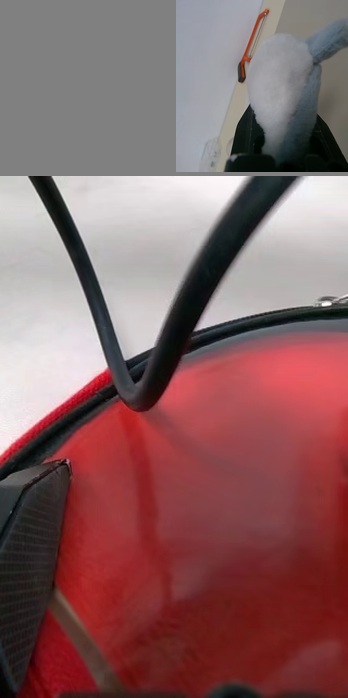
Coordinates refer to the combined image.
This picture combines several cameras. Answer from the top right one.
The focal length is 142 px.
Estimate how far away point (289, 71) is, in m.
0.061
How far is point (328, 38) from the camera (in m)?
0.062
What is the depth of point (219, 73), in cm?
57.2
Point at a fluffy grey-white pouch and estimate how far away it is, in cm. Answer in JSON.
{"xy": [286, 93], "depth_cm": 5.9}
